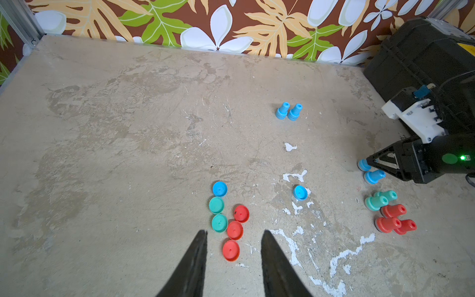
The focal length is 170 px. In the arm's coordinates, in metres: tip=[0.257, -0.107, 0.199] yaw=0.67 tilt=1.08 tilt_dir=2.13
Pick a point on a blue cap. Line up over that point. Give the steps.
Blue cap: pixel (219, 188)
Spot straight below the gripper: (209, 256)
Offset right in the image ≈ 0.009 m
Offset up in the image ≈ 0.096 m
Image right, in the arm's axes = (cos(yaw), sin(yaw)) = (cos(0.67), sin(0.67)) = (0.784, 0.621)
Image up, in the arm's axes = (-sin(yaw), cos(yaw)) = (-0.621, 0.784)
Move = offset right × image right + offset up × image up = 0.009 × (0.784, 0.621) + 0.096 × (-0.621, 0.784) = (-0.053, 0.081) m
New position = tip + move = (0.257, -0.107) + (-0.053, 0.081) = (0.204, -0.026) m
Distance to move = √((-0.053)² + 0.081²) = 0.097 m
Lined up already (within 0.02 m)? 0.097 ≥ 0.02, so no
